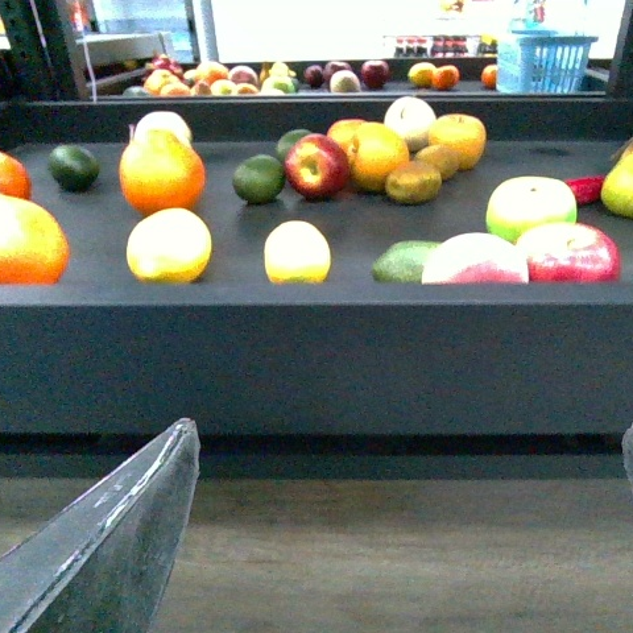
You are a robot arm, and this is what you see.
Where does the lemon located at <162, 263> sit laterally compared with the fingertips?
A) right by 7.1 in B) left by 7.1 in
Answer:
B
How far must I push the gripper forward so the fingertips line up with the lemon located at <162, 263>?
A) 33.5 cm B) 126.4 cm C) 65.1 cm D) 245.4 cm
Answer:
A
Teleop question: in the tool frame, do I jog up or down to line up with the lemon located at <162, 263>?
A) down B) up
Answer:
A
